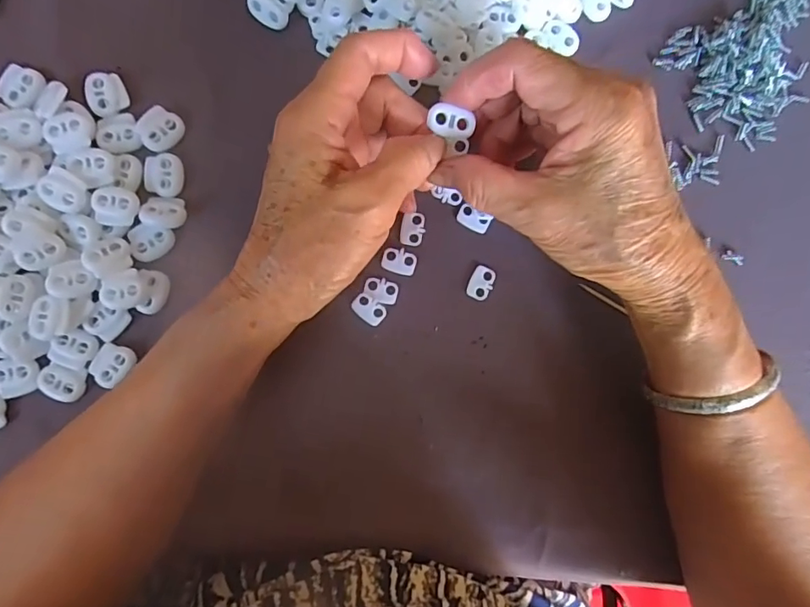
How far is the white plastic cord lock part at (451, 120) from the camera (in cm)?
23.6
